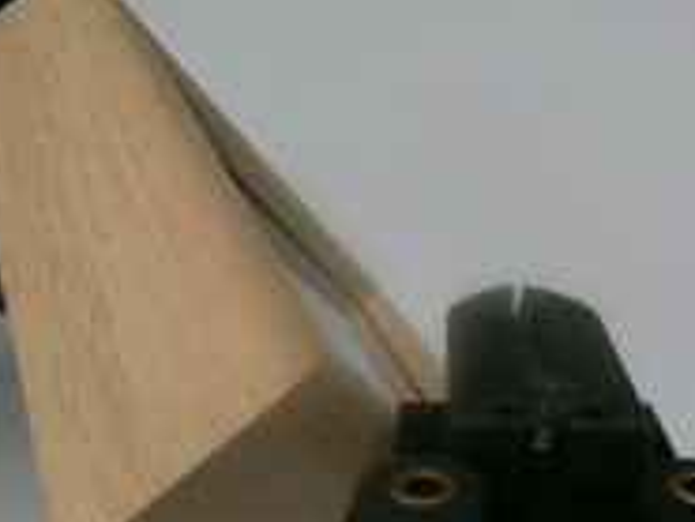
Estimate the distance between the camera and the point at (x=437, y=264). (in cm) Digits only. 26.3
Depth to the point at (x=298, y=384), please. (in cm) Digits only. 7.6
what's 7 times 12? 7 times 12 is 84.
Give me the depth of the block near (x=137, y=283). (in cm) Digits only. 9.4
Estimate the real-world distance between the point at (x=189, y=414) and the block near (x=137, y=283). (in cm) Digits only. 2.2
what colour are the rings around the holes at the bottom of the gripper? They're a brassy gold colour.
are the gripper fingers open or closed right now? They look closed, with just a thin slit between the tips.
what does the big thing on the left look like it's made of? It looks like light wood, with visible grain.
